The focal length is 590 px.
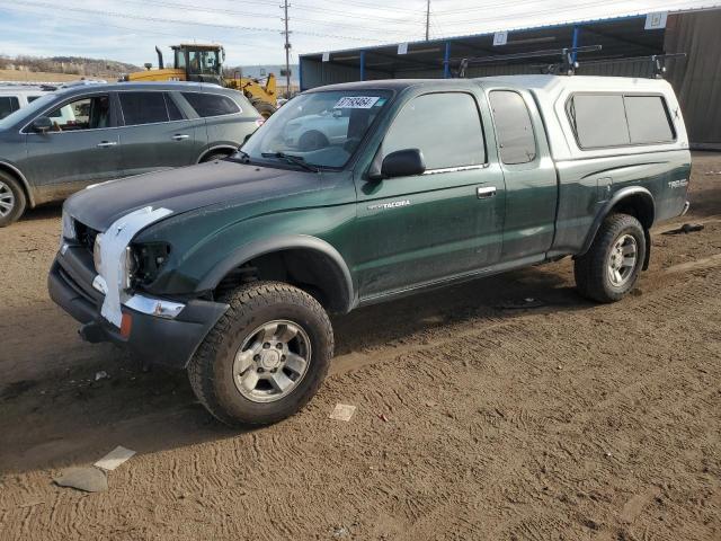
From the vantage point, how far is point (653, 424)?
334 centimetres

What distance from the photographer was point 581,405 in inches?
140

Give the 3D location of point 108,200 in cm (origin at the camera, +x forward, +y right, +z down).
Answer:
(352, -151, -42)

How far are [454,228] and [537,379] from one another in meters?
1.15

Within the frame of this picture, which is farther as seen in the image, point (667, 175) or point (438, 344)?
point (667, 175)

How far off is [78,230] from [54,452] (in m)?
1.36

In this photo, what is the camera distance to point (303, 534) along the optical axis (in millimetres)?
2521

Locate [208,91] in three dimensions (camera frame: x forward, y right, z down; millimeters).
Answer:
(8938, -2302, -2713)

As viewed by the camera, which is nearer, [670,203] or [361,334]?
[361,334]

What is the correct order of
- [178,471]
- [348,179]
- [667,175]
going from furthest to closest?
[667,175] > [348,179] > [178,471]

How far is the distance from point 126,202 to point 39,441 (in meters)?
1.39

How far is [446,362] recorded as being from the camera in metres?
4.11

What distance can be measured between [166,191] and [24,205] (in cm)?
556

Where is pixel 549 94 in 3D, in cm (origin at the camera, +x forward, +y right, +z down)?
(465, 149, -139)

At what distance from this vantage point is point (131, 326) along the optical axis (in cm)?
298

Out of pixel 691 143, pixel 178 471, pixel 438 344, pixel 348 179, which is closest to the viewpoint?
pixel 178 471

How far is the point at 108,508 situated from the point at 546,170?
3.63m

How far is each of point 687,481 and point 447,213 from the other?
205cm

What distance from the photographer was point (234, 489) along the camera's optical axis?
282cm

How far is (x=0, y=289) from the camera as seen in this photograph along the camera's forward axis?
5.45 m

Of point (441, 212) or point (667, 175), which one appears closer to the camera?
point (441, 212)

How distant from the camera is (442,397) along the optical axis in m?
3.65

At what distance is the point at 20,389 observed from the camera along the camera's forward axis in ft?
12.1
